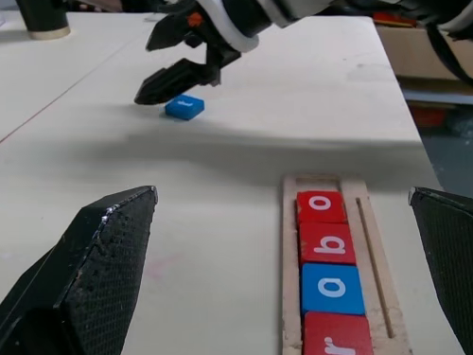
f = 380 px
| grip width for the blue block near <330, 285> | 3 cm |
| the blue block near <330, 285> camera depth | 20 cm |
| camera range to the red block near <337, 346> | 17 cm |
